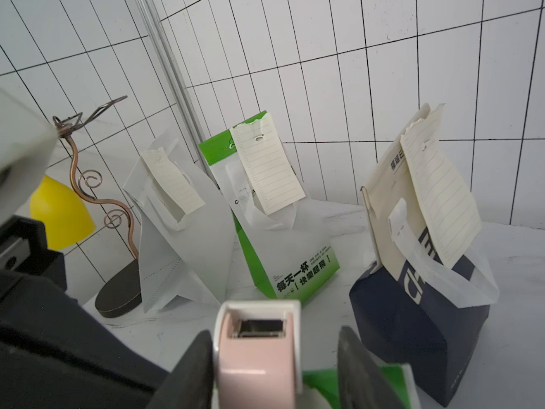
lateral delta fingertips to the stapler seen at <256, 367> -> Left 0.6cm.
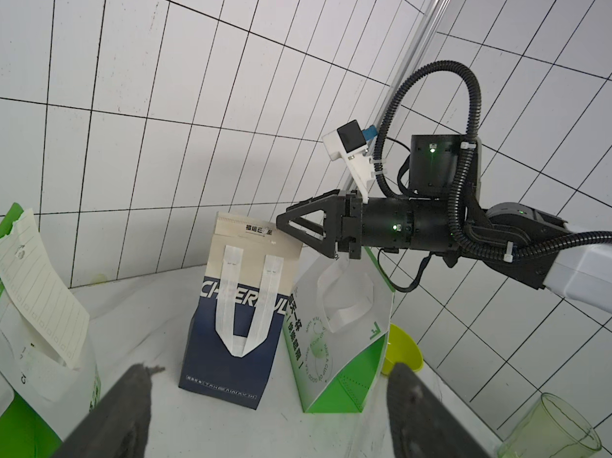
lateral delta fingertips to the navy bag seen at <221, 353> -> Left 5.2cm.
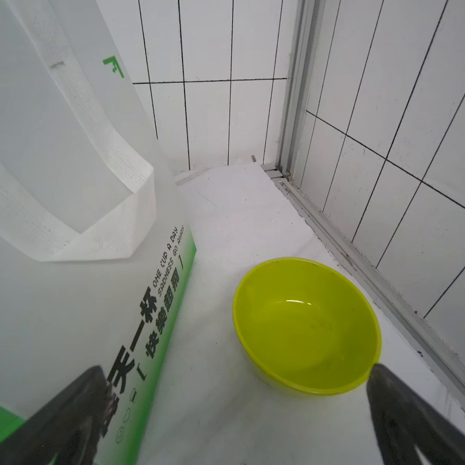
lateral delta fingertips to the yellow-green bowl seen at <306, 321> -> Right 6.7cm.
